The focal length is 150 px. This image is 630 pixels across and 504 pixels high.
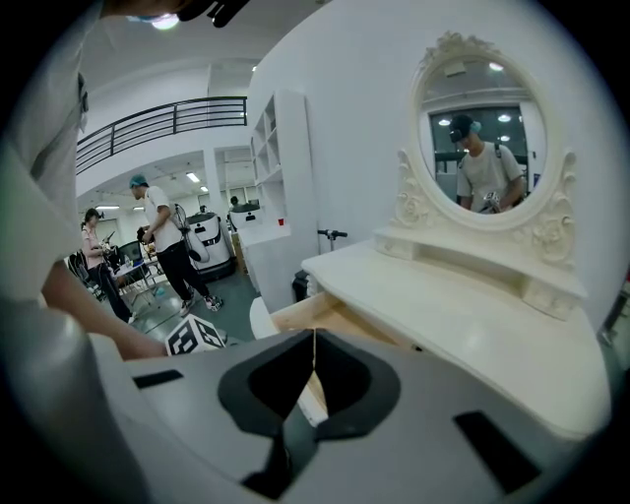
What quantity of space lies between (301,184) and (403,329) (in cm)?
109.5

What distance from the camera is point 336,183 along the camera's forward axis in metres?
0.905

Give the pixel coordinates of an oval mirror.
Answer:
[487, 148]

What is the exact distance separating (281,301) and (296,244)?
52.2 cm

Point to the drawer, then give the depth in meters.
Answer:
[296,316], 0.445 meters

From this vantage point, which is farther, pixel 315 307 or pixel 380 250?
pixel 380 250

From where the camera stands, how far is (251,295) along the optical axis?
171.7 cm

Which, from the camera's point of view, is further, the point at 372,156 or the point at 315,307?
the point at 372,156

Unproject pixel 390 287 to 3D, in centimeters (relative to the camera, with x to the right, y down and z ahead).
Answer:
(20.1, 9.1, 37.2)

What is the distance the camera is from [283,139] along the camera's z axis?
2.943 ft

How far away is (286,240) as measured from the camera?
1.130 metres

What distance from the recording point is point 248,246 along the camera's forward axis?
992 mm

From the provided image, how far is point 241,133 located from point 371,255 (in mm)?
3625

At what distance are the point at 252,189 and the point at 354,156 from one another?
4044 mm

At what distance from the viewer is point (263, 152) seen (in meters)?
1.294

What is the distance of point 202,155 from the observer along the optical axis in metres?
2.327

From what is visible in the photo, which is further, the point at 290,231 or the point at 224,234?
the point at 224,234

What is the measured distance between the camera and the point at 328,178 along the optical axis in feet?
3.133

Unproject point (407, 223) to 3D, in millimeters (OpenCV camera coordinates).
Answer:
(383, -128, 563)
